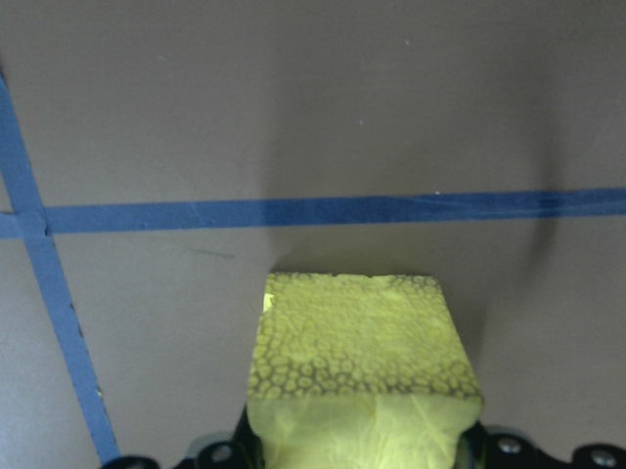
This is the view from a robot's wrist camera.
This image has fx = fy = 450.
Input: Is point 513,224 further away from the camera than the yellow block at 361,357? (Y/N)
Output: Y
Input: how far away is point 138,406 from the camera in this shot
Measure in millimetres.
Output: 189 mm
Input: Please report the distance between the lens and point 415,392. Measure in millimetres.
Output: 113 mm
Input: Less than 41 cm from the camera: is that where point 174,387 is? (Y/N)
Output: Y
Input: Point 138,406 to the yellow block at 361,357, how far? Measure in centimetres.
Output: 11.7 cm
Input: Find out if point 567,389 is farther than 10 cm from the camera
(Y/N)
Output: Y
